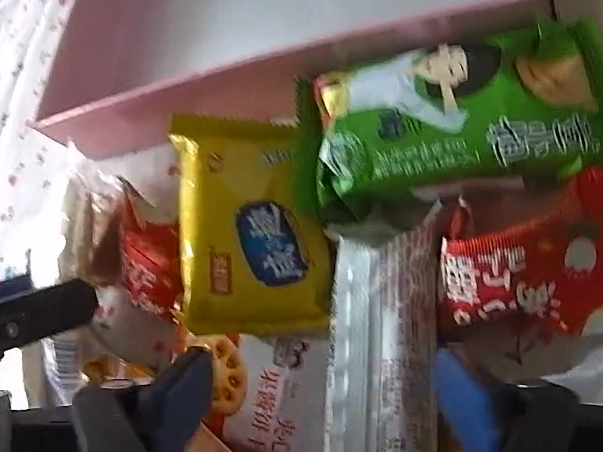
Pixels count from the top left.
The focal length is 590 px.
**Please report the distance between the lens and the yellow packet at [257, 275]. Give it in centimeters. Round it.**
about 20 centimeters

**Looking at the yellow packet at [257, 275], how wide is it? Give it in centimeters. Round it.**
about 5 centimeters

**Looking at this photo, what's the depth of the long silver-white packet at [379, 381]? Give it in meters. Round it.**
about 0.17 meters

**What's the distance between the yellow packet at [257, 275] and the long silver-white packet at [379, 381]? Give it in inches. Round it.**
about 2 inches

